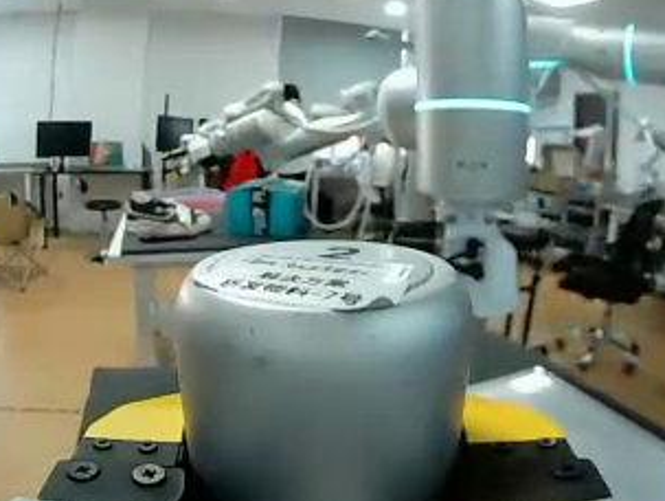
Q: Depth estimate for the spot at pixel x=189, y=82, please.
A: About 4.6m.
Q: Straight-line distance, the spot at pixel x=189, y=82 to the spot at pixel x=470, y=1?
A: About 4.9m.
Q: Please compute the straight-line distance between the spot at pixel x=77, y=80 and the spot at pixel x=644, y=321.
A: About 5.5m.
